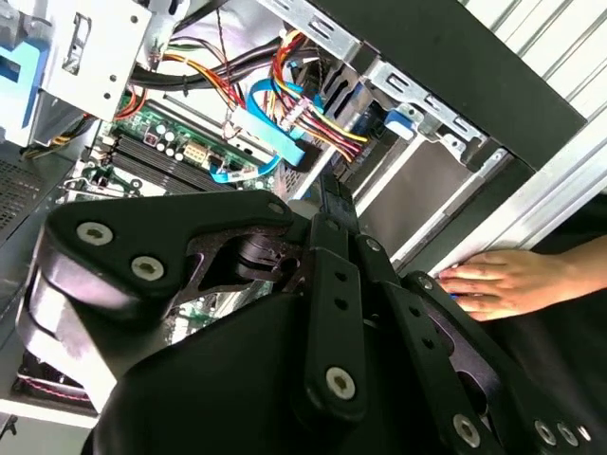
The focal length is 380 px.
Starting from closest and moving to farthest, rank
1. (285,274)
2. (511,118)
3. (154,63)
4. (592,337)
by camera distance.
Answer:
1. (285,274)
2. (511,118)
3. (154,63)
4. (592,337)

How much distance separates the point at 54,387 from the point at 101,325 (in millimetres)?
345

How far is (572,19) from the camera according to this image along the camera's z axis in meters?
0.335

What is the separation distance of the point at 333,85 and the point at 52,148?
0.820 feet

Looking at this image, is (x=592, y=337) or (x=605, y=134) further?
(x=592, y=337)

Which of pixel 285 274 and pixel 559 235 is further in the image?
pixel 559 235

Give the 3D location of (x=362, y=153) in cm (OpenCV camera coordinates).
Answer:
(3.4, -4.1, 21.4)

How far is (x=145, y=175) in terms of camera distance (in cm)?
36.3

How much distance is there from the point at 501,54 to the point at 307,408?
188mm

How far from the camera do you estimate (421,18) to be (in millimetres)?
166

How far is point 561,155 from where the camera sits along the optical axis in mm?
415

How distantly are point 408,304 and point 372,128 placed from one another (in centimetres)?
14.2

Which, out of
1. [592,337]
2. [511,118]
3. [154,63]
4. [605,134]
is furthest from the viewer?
[592,337]

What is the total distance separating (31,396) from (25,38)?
1.017 ft

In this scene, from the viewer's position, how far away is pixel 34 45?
0.164 metres

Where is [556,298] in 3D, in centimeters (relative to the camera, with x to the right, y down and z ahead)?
(32.9, 9.4, 48.1)

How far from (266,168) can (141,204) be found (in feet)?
0.791

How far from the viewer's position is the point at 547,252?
0.502m

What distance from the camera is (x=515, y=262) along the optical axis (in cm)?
47.1

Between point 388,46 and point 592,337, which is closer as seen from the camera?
point 388,46

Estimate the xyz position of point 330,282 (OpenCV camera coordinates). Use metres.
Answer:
(0.007, 0.013, 0.090)

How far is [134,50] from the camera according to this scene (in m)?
0.174

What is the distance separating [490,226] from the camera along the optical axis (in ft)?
1.533
